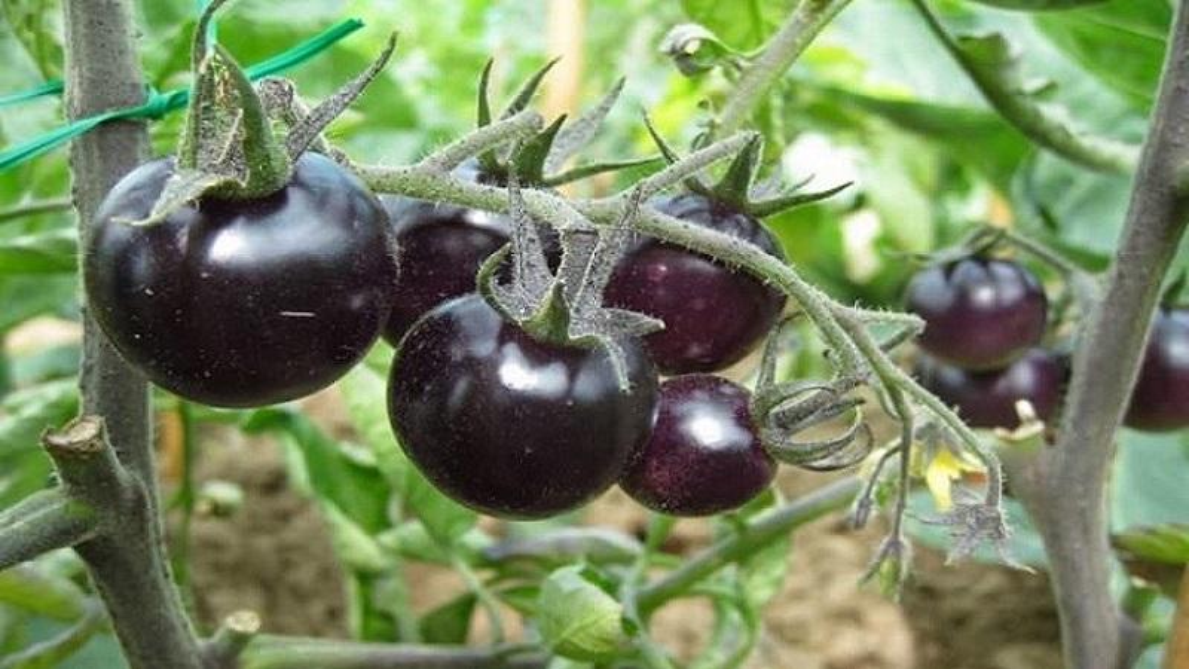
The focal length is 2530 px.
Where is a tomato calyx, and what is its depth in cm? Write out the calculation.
Position in the image: (565, 286)
Endpoints: (507, 244), (638, 336)
Span in pixels = sqrt((638 - 507)**2 + (336 - 244)**2) = 160 px
Actual span ~ 2.4 cm
Depth = focal length * actual span / span in pixels = 2530 * 2.4 / 160 = 38.0 cm
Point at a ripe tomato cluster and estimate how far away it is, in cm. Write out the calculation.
Position in the image: (442, 332)
Endpoints: (91, 249), (751, 421)
Span in pixels = sqrt((751 - 91)**2 + (421 - 249)**2) = 682 px
Actual span ~ 10.3 cm
Depth = focal length * actual span / span in pixels = 2530 * 10.3 / 682 = 38.2 cm
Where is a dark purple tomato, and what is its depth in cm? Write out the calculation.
Position in the image: (244, 284)
Endpoints: (86, 293), (396, 275)
Span in pixels = sqrt((396 - 86)**2 + (293 - 275)**2) = 311 px
Actual span ~ 4.5 cm
Depth = focal length * actual span / span in pixels = 2530 * 4.5 / 311 = 36.6 cm
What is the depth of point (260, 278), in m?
0.361
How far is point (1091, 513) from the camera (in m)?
0.513
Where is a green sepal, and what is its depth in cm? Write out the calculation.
Position in the image: (232, 133)
Endpoints: (204, 58), (256, 196)
Span in pixels = sqrt((256 - 204)**2 + (196 - 58)**2) = 147 px
Actual span ~ 2.1 cm
Depth = focal length * actual span / span in pixels = 2530 * 2.1 / 147 = 36.1 cm
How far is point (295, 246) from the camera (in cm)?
36.2
